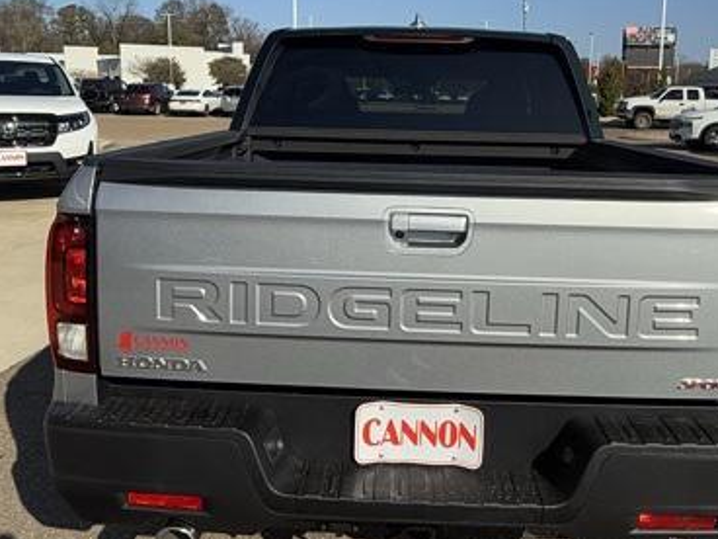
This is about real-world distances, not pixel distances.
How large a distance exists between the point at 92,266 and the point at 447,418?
103 cm

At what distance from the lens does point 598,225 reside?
6.28ft

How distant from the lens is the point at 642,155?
3.01m

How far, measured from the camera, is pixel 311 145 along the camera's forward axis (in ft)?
11.9

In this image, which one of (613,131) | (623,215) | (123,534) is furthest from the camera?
(613,131)

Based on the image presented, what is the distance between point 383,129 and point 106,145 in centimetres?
1587

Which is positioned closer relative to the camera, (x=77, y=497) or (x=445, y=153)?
(x=77, y=497)

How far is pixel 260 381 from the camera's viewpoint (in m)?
2.10

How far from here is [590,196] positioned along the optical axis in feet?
6.29

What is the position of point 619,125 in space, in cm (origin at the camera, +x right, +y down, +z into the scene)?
(1231, -679, 3524)

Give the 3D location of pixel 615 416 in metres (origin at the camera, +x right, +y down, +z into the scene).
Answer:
(0.69, 0.39, 2.08)

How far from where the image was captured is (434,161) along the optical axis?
3.63 metres

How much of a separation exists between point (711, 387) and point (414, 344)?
0.80 meters

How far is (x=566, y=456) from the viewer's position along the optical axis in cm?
208

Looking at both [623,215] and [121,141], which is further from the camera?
[121,141]

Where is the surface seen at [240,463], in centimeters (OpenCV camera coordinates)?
(-30, 49, 200)

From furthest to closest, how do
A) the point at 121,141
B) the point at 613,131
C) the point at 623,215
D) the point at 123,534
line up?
1. the point at 613,131
2. the point at 121,141
3. the point at 123,534
4. the point at 623,215

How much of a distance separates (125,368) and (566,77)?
8.18 ft

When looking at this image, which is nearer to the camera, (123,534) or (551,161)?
(123,534)

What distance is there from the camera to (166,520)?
7.01 feet

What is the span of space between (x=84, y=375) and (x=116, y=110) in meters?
43.0

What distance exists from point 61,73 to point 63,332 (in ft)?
32.5

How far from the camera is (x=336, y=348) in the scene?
80.6 inches
